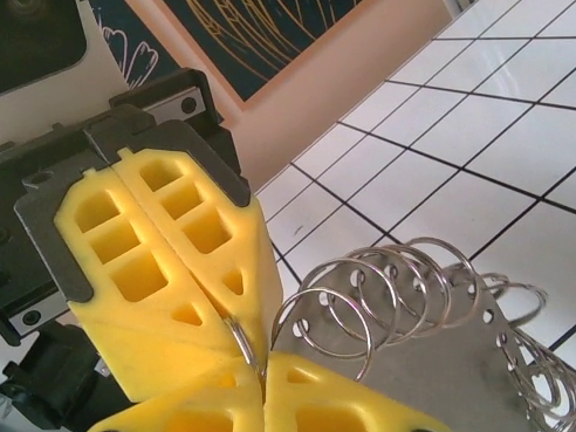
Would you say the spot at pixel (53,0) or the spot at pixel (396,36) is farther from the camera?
spot at pixel (396,36)
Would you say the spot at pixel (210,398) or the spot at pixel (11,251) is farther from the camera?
spot at pixel (11,251)
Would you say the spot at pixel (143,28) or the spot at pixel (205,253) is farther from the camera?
spot at pixel (143,28)
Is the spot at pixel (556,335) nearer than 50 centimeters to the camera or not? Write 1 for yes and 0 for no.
1
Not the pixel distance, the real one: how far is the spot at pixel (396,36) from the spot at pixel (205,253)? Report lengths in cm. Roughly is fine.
77
